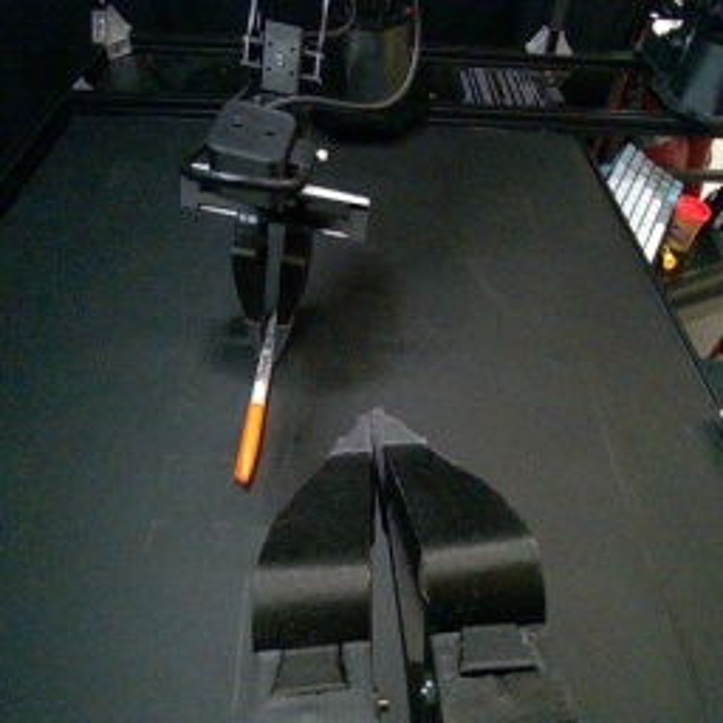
distance camera to the point at 72,639 - 27.2 centimetres
more distant: the point at 145,368 or the point at 622,611 - the point at 145,368
estimated depth of the point at 193,645 - 27.2 centimetres
